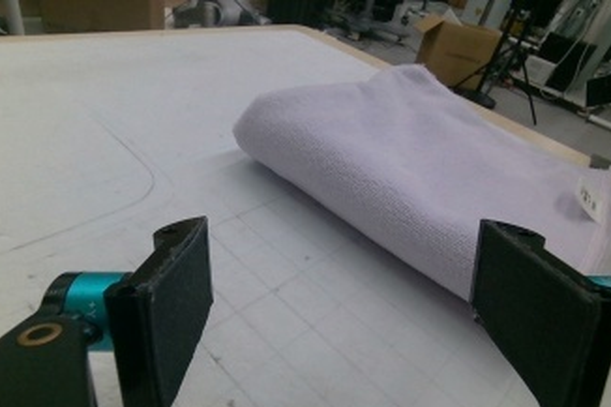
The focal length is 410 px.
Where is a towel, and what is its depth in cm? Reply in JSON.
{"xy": [379, 143], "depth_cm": 22.8}
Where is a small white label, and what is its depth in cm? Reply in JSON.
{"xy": [589, 199], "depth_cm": 21.3}
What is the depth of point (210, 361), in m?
0.146
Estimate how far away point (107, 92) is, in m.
0.287
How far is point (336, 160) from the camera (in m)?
0.203
